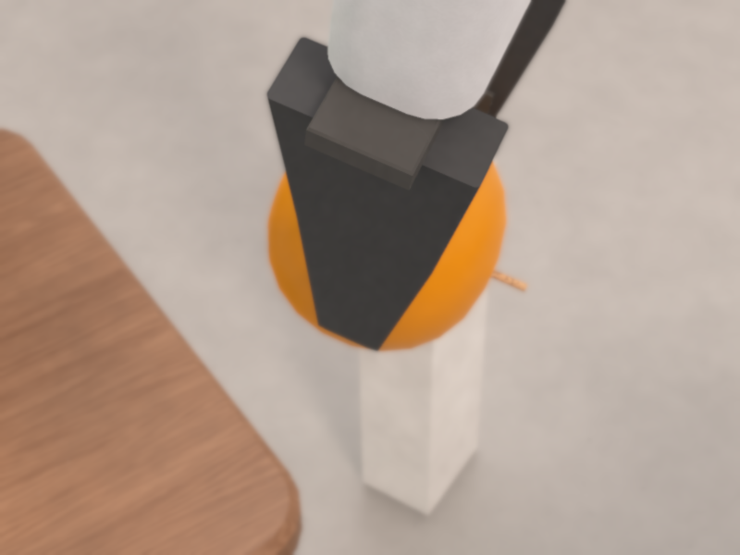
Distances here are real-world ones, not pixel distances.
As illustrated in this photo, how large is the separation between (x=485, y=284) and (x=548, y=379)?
106.0 centimetres

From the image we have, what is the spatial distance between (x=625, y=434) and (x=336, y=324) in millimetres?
1058

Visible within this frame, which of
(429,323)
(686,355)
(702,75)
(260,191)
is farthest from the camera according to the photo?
(702,75)

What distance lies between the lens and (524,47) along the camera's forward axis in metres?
0.37

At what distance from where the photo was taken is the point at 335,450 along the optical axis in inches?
54.44

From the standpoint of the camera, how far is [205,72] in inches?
70.03

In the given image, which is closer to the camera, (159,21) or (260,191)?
(260,191)

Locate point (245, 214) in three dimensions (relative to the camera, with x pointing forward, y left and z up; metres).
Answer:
(1.607, 0.137, 0.070)

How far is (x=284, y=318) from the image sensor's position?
149.9cm

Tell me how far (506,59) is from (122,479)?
0.48m

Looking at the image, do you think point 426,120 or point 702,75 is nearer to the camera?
point 426,120

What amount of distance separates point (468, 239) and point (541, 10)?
0.06 metres

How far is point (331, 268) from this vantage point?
34.6cm

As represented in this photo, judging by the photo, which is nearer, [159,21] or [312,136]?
[312,136]

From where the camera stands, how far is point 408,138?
0.883 ft

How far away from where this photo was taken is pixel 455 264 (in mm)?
375

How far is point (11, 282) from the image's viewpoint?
90.4 cm

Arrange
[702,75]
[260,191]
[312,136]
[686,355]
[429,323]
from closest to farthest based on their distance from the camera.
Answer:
[312,136], [429,323], [686,355], [260,191], [702,75]

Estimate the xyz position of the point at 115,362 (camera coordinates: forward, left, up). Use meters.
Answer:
(0.858, 0.150, -0.050)

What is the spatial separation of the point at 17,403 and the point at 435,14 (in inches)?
25.25

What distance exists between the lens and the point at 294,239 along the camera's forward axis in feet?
1.24

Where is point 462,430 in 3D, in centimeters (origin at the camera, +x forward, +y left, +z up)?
(131.4, -8.3, -13.8)

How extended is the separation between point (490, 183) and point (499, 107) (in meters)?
0.03
